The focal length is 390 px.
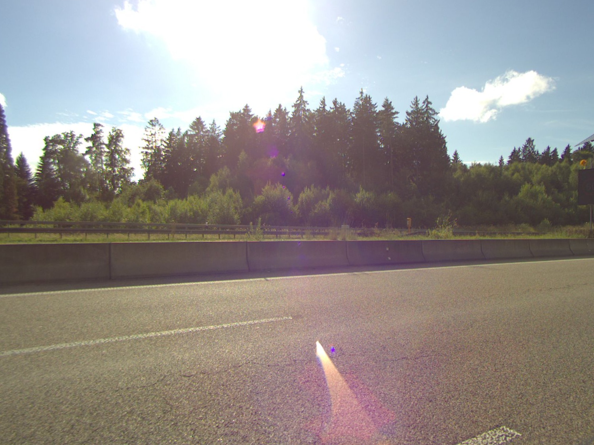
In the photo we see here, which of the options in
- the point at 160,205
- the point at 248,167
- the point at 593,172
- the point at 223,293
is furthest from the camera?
the point at 248,167

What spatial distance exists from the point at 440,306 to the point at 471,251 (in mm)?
10261

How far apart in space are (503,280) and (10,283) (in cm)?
1117

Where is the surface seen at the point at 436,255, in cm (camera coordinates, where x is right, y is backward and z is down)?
(527, -1480, 121)

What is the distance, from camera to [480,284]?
30.3ft

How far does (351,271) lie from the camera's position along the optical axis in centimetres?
1102

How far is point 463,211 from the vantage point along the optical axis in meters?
68.5

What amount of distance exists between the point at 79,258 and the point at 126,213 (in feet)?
135

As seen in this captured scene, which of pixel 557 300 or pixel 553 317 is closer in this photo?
pixel 553 317

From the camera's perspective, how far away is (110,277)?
29.3ft

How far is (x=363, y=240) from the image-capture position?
13.3 meters

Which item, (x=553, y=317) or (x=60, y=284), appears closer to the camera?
(x=553, y=317)

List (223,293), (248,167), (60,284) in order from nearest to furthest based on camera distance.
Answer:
(223,293) → (60,284) → (248,167)

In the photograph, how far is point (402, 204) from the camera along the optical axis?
60.3 meters

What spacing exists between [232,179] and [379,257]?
181 feet

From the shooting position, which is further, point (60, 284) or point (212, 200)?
point (212, 200)

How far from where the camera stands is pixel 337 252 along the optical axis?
1263 centimetres

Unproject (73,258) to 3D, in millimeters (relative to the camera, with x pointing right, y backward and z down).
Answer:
(-5079, -8803, 790)

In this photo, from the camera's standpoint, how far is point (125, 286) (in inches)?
311

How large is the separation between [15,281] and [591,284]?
43.3ft

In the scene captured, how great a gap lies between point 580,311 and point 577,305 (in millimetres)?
504

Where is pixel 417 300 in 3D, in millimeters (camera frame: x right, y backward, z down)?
(2273, -7377, 1402)

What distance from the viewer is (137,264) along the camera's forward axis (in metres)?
9.46
